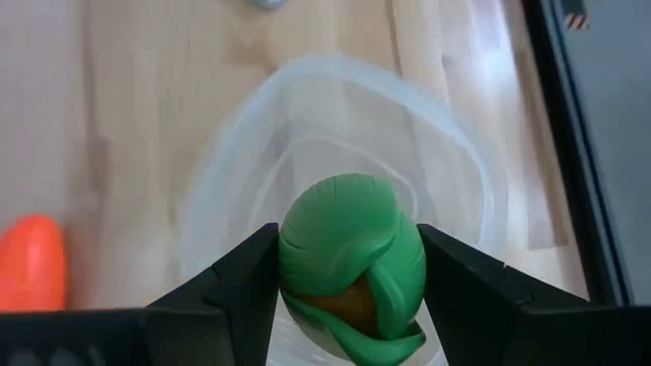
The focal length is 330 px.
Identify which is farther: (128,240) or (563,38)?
(563,38)

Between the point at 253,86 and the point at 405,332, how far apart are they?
0.187 metres

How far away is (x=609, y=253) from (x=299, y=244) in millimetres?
294

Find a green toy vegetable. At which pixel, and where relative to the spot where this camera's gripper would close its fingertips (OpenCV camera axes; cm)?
(354,266), offset (-0.3, 0.1, -3.1)

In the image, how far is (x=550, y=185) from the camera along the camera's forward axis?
274 millimetres

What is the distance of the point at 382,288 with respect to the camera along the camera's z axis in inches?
3.05

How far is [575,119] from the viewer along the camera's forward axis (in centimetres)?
27.0

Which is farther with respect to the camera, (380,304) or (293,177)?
(293,177)

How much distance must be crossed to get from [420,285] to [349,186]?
1.26 inches

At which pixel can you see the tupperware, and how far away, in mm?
(254, 142), 217 mm

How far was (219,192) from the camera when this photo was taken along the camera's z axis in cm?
20.6

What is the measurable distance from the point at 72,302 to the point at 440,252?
194 mm

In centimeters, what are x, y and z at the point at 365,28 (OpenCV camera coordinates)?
(3.3, -11.8, 25.4)

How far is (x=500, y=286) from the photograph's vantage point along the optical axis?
67 millimetres

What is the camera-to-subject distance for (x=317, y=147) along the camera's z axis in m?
0.227

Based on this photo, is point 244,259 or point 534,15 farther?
point 534,15

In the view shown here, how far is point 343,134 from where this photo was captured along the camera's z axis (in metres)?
0.234

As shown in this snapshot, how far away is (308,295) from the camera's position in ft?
0.272

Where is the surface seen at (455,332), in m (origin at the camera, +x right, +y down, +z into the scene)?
(0.033, 0.037, 0.081)
